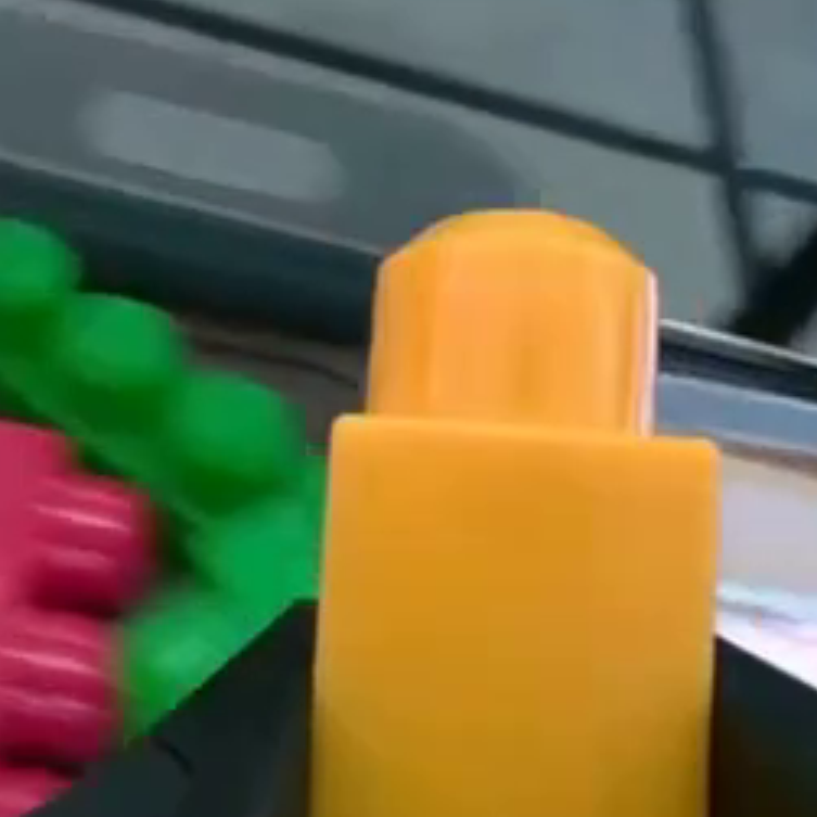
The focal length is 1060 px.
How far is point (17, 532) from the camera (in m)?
0.21
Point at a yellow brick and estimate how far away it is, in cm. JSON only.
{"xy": [515, 642], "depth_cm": 8.5}
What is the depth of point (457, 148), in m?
0.25
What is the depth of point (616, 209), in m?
1.77
